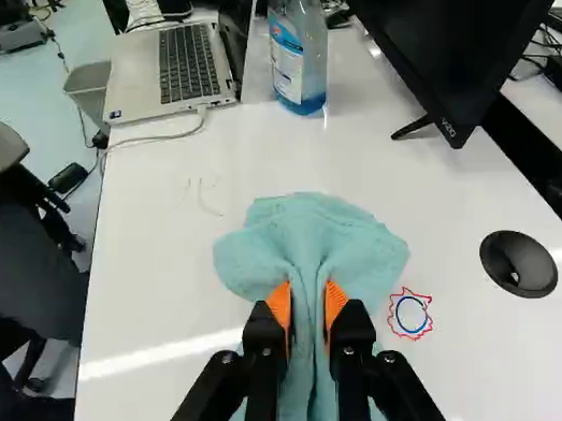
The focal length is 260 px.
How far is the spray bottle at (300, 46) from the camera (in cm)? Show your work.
Real size ≈ 8.6 cm
Edge pixels: (270, 49), (327, 44)
Size in pixels = sqrt((327 - 270)^2 + (49 - 44)^2) = 57 px
Distance = focal length * real size / size in pixels = 260 * 8.6 / 57 = 39.2 cm
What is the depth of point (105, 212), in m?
0.348
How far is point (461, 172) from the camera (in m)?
0.377
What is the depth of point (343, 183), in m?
0.369
